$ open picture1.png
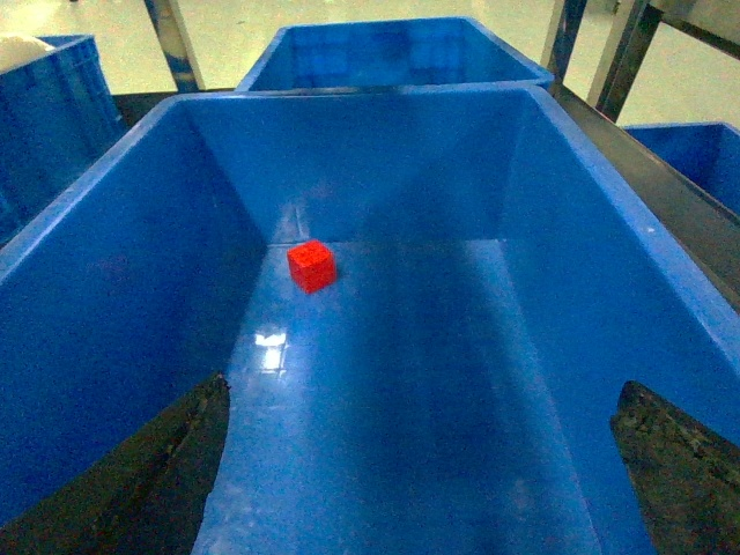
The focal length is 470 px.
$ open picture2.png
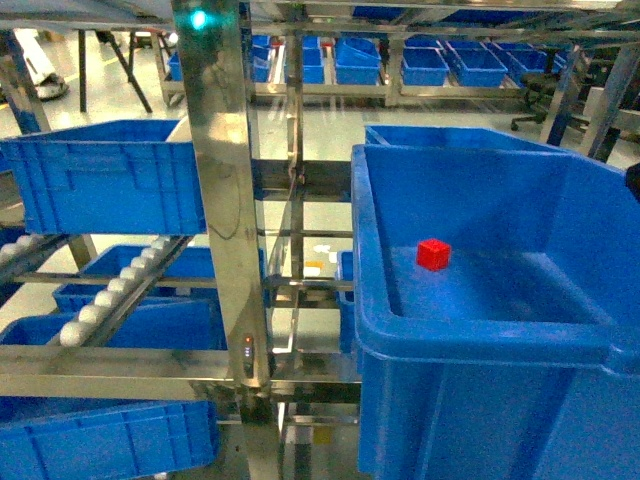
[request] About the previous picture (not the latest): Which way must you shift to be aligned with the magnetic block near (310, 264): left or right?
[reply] left
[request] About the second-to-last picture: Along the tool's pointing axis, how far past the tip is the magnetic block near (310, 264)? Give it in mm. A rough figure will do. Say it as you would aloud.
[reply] three hundred twenty-six millimetres
